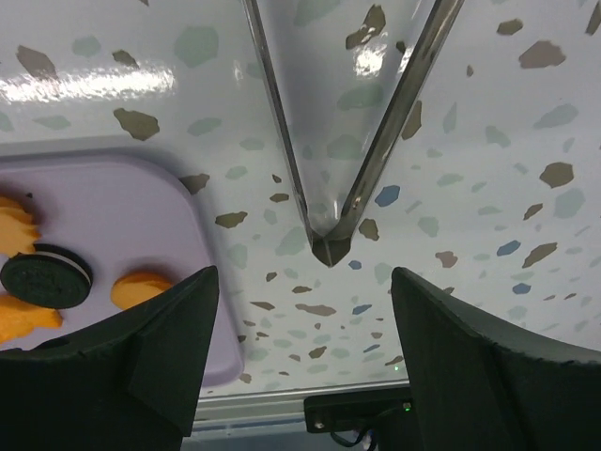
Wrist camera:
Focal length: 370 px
Which way is the orange fish cookie at 134,288, left or right of the gripper jaws?
left
By how much should the gripper move forward to bring its tips level with the orange fish cookie at 134,288, in mm?
30 millimeters
quick check: the black cookie at 51,277 left or right of the tool tip
left
How far forward until the jaws are level with the black cookie at 51,277, in mm?
32 millimeters
